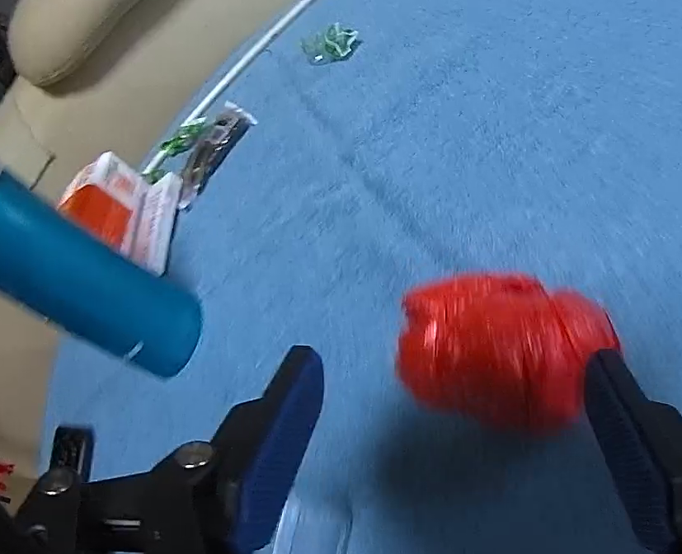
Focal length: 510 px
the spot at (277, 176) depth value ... 35.1 cm.
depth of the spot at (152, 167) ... 50.2 cm.
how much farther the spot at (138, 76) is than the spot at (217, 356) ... 23.6 cm.
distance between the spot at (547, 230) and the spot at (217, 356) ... 20.3 cm.
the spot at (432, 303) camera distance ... 17.0 cm.
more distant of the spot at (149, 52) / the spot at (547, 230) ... The spot at (149, 52).
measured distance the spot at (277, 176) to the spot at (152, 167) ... 22.1 cm.
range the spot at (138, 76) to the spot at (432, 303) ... 51.9 cm.
